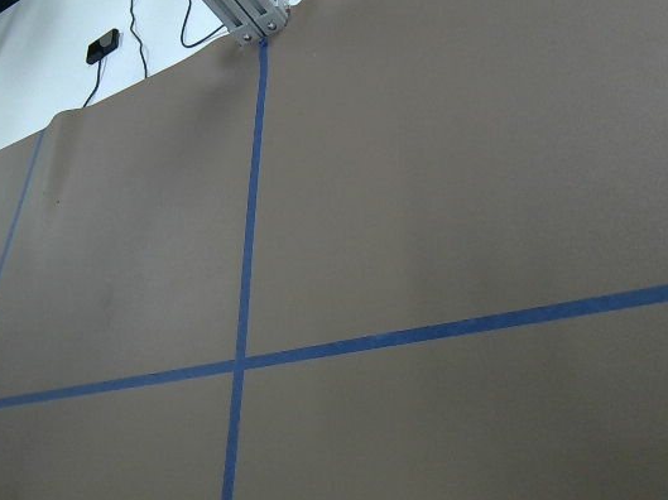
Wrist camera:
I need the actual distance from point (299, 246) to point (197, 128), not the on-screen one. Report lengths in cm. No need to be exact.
23cm
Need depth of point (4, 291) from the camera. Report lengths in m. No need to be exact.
0.70m
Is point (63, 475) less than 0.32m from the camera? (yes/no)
no
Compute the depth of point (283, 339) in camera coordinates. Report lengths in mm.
461mm
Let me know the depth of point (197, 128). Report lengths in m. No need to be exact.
0.64m
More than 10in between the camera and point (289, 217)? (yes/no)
yes
